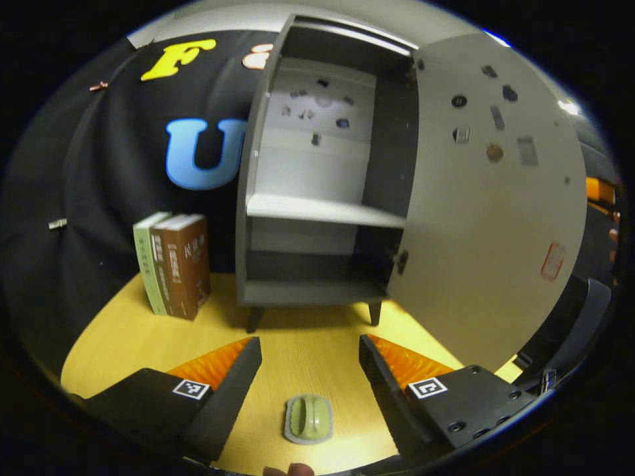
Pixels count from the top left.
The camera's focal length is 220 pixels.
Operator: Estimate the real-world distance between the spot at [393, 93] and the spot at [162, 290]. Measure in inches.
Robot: About 36.2 in.
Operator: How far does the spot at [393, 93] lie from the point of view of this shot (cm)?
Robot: About 49.0 cm.
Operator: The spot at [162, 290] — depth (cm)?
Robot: About 40.1 cm.
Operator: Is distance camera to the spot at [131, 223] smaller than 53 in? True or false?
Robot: True.
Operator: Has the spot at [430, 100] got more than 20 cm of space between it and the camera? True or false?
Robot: True.
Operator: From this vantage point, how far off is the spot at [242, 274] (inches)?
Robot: About 15.7 in.
